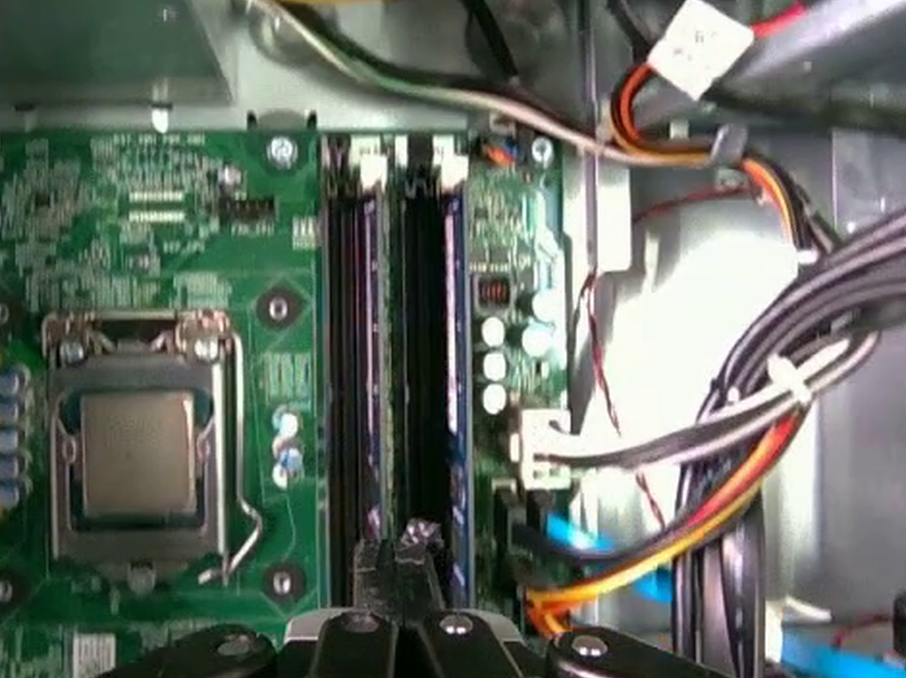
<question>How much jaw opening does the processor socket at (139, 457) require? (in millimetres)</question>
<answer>30 millimetres.</answer>
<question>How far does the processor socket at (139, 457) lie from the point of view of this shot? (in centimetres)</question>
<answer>20.2 centimetres.</answer>
